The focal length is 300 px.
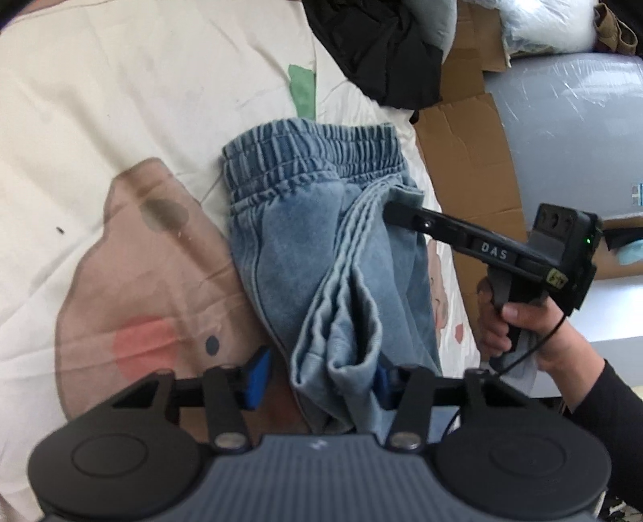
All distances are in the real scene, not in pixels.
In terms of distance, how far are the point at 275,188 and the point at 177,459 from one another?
5.19 inches

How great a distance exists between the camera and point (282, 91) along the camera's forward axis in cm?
20.6

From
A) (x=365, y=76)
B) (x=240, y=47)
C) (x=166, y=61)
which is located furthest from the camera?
(x=365, y=76)

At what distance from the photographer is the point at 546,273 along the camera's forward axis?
0.559 feet

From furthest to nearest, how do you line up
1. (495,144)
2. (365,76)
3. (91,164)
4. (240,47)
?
(495,144) → (365,76) → (240,47) → (91,164)

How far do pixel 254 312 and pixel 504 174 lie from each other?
2.171 feet

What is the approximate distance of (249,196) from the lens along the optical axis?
157 millimetres

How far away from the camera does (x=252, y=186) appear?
0.507 feet

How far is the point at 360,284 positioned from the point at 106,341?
12.9 cm

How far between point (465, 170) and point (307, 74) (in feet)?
1.712

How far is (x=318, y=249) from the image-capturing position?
15.4 centimetres

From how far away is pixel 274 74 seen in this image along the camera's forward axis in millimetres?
199

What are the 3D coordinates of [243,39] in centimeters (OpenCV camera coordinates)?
(-6.2, -19.2, 17.4)

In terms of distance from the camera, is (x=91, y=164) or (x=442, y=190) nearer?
(x=91, y=164)

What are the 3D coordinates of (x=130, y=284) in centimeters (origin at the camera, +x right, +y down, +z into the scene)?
(-8.9, 0.3, 11.9)

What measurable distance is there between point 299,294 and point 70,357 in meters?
0.118

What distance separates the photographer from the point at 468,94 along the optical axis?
0.521 metres

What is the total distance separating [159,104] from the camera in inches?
5.08

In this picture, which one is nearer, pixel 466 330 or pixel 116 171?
pixel 116 171

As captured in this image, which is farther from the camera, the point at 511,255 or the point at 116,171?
the point at 511,255

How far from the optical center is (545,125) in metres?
0.472

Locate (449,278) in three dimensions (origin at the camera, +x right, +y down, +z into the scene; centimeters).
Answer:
(27.3, -0.1, 58.8)

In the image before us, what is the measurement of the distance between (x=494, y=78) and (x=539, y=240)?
55.6cm
